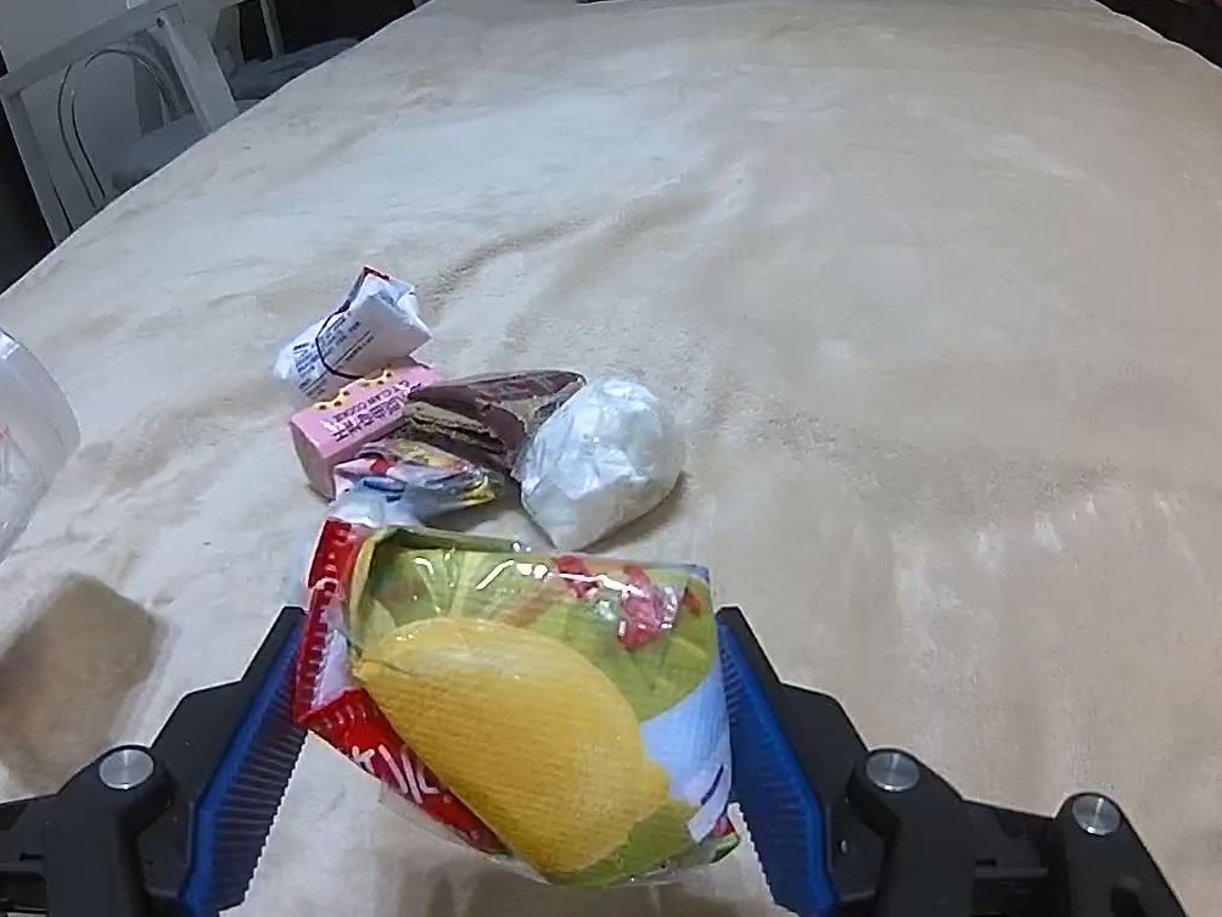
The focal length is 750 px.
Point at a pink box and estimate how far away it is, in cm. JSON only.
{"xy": [328, 432], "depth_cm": 27.5}
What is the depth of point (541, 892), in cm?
16.2
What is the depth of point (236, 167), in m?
0.714
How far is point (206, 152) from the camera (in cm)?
81.2
